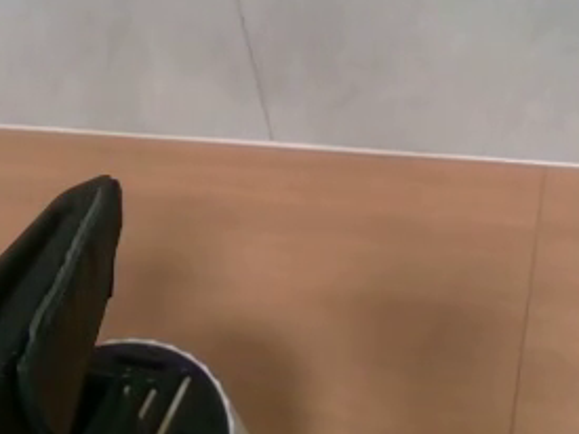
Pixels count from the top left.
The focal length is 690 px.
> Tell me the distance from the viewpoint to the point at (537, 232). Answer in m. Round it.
0.67
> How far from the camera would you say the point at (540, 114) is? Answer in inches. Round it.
27
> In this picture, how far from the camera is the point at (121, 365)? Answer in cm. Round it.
38
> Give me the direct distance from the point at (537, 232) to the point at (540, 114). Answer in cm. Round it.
12
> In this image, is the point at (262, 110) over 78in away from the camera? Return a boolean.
False
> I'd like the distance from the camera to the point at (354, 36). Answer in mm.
694
